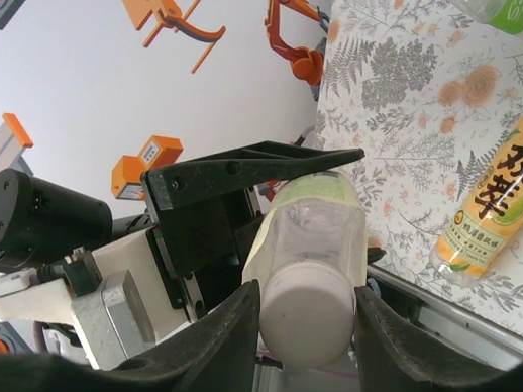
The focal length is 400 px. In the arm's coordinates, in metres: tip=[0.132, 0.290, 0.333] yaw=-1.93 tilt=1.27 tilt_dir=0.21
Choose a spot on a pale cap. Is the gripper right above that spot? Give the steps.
Pale cap: pixel (307, 321)
Going straight down, the gripper lands at: (306, 291)
Gap right in the image ≈ 0.014 m
Gap up in the image ≈ -0.010 m
Image right, in the arm's axes = (cos(yaw), sin(yaw)) = (cos(-1.93), sin(-1.93)) = (-0.352, -0.936)
Image up, in the arm's axes = (-sin(yaw), cos(yaw)) = (0.936, -0.352)
Move = gap right × image right + gap up × image up = 0.014 × (-0.352, -0.936) + (-0.010) × (0.936, -0.352) = (-0.014, -0.010) m
Target = tip + move = (0.132, 0.290) + (-0.014, -0.010) = (0.118, 0.280) m
Distance to move = √((-0.014)² + (-0.010)²) = 0.017 m
Lined up (within 0.02 m)? 0.017 < 0.02, so yes
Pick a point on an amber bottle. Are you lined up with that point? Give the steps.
Amber bottle: pixel (496, 197)
Going straight down, the gripper lands at: (306, 291)
Gap right in the image ≈ -0.102 m (measured in the arm's xy plane; from this camera angle, the point appears right of the landing spot)
Gap up in the image ≈ 0.074 m
Image right, in the arm's axes = (cos(yaw), sin(yaw)) = (cos(-1.93), sin(-1.93)) = (-0.352, -0.936)
Image up, in the arm's axes = (-sin(yaw), cos(yaw)) = (0.936, -0.352)
Move = gap right × image right + gap up × image up = -0.102 × (-0.352, -0.936) + 0.074 × (0.936, -0.352) = (0.105, 0.069) m
Target = tip + move = (0.132, 0.290) + (0.105, 0.069) = (0.237, 0.359) m
Distance to move = √(0.105² + 0.069²) = 0.126 m
Lined up (within 0.02 m)? 0.126 ≥ 0.02, so no
